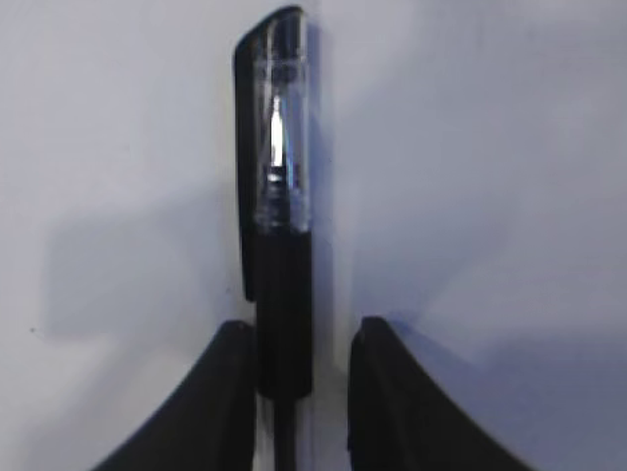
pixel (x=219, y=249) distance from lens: 0.124 meters.
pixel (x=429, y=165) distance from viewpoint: 0.120 meters.
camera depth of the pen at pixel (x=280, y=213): 0.116 meters.
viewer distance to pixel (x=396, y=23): 0.116 meters.
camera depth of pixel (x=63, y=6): 0.117 meters.
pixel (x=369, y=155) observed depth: 0.120 meters.
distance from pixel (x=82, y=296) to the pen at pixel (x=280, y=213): 0.043 meters.
